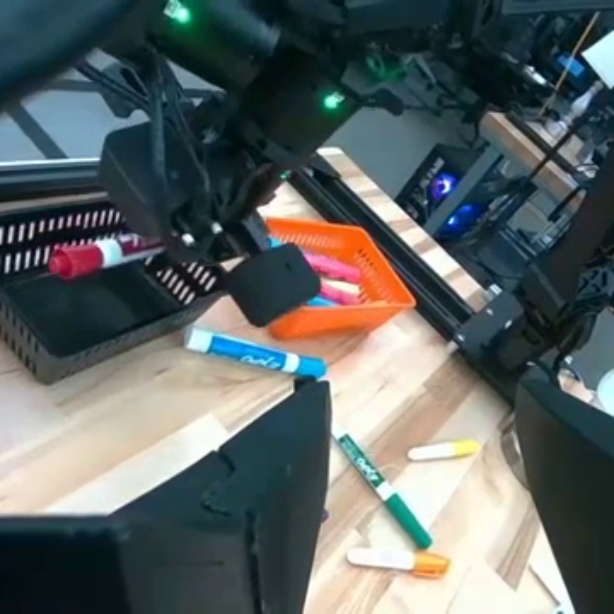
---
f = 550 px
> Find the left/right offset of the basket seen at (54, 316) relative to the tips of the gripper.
Left 9.1 inches
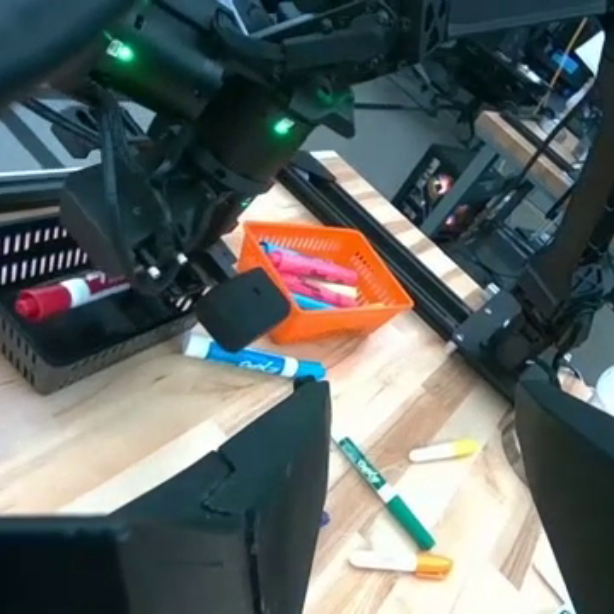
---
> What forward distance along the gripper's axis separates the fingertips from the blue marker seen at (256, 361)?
12.0 inches
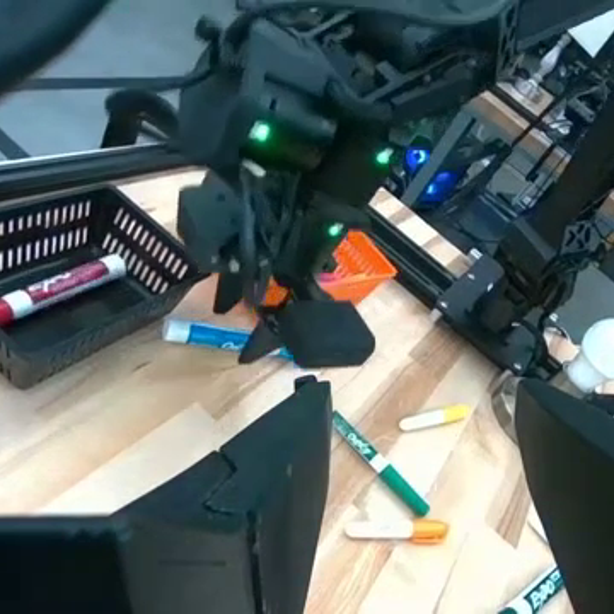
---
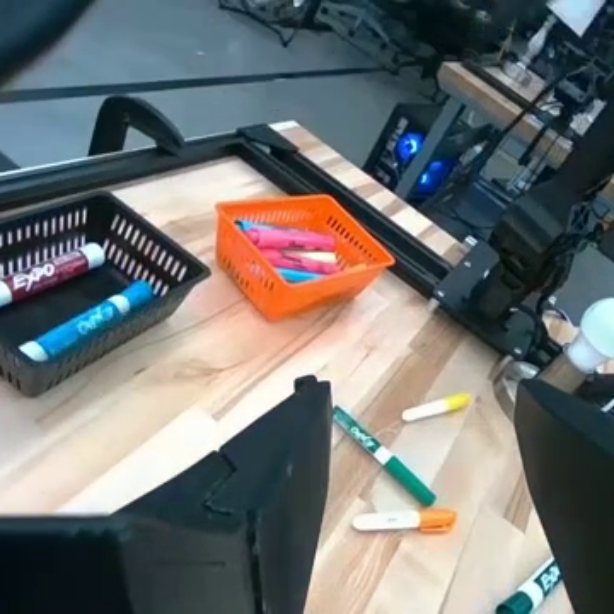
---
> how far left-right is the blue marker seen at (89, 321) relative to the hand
Left 8.2 inches
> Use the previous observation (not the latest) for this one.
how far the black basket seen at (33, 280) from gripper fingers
15.2 inches
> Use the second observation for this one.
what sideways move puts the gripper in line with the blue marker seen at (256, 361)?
Left 4.3 inches
